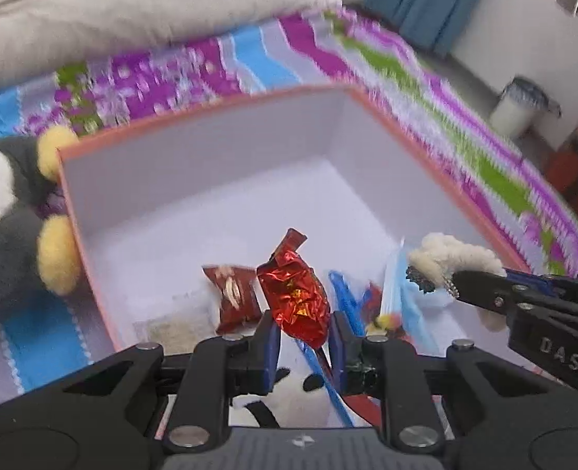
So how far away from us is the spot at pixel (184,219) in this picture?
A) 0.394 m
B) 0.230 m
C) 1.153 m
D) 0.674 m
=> A) 0.394 m
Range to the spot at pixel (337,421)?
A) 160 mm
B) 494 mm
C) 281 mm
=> C) 281 mm
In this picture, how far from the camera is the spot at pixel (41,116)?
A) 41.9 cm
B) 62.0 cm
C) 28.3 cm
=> A) 41.9 cm
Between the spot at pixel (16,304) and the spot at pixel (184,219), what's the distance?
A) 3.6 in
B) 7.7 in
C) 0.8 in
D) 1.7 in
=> B) 7.7 in
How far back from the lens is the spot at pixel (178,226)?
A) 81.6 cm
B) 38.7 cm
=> B) 38.7 cm
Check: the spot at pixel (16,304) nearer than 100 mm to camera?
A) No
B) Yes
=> A) No
